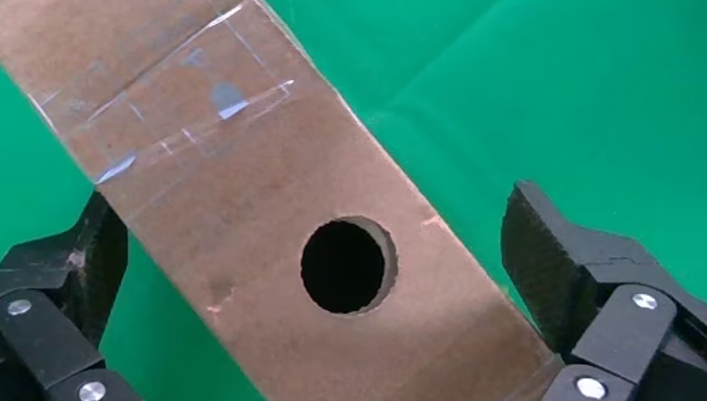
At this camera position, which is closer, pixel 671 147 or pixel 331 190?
pixel 331 190

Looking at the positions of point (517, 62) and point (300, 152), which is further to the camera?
point (517, 62)

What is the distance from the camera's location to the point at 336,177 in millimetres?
134

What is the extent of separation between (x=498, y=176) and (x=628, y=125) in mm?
93

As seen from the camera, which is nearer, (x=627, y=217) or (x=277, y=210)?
(x=277, y=210)

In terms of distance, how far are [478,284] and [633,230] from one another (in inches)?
12.26

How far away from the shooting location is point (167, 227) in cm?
13.0

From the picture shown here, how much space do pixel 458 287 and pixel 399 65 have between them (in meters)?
0.268

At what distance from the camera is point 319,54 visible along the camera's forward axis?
375mm

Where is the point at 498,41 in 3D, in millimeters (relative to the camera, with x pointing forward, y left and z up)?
(397, -90, 101)

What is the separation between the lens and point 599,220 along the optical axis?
407mm

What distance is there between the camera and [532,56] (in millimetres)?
401

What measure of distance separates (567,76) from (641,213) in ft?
0.323

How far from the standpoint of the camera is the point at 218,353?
36.0cm

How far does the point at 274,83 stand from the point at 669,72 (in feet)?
1.202

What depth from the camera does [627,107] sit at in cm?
41.3

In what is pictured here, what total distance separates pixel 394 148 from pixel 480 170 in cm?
5.6

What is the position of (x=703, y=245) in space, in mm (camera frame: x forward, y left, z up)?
(421, -220, -28)

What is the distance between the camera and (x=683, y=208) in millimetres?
419

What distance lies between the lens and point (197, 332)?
35.8 cm

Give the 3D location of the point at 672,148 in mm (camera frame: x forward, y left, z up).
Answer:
(418, -202, 34)
